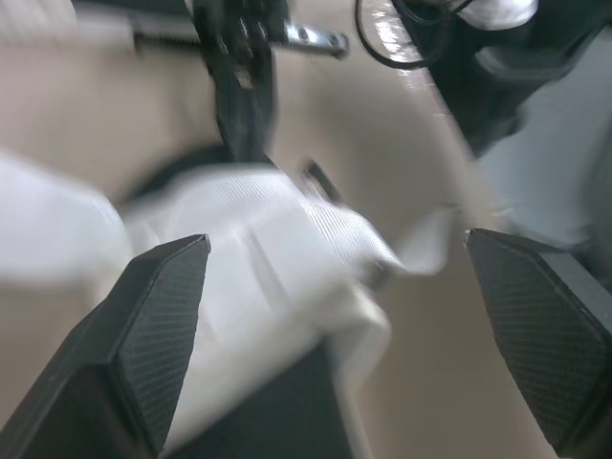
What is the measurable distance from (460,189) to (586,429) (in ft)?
0.886

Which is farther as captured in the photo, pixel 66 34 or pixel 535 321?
pixel 66 34

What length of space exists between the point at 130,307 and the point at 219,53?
180 millimetres

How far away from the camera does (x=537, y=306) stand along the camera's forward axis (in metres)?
0.072

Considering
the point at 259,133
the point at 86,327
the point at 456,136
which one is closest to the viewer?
the point at 86,327

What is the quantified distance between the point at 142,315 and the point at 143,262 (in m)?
0.015

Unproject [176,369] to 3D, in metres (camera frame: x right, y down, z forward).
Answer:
(-0.028, 0.030, 0.077)

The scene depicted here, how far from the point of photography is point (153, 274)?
0.230 ft

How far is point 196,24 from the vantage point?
0.212m

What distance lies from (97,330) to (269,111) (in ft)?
0.621

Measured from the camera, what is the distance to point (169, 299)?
0.245ft

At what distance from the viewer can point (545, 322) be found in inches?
2.76

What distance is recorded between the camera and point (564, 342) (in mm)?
65

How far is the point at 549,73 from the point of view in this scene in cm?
84.5

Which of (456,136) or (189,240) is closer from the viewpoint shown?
(189,240)

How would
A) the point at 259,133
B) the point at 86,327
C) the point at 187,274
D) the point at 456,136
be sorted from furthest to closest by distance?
the point at 456,136
the point at 259,133
the point at 187,274
the point at 86,327

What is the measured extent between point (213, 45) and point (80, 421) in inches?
7.77

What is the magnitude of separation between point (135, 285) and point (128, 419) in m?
0.022

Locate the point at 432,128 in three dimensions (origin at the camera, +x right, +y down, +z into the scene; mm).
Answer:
(116, -93, 353)

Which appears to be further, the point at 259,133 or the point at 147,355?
the point at 259,133

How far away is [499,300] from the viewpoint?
8.7 centimetres

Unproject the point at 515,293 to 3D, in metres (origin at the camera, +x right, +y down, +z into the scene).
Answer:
(0.044, 0.014, 0.080)

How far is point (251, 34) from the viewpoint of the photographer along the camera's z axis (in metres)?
0.200
